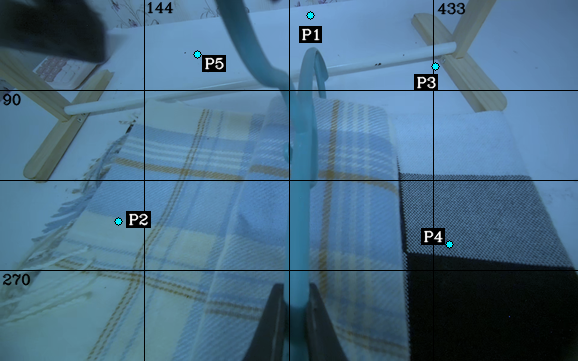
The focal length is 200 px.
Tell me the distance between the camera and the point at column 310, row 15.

0.404 m

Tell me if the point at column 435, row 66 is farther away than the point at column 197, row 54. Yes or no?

no

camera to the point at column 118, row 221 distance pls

0.190 m

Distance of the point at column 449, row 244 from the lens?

0.170 m

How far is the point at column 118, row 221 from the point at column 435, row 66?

0.423 m

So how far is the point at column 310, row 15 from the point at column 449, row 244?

0.436 m

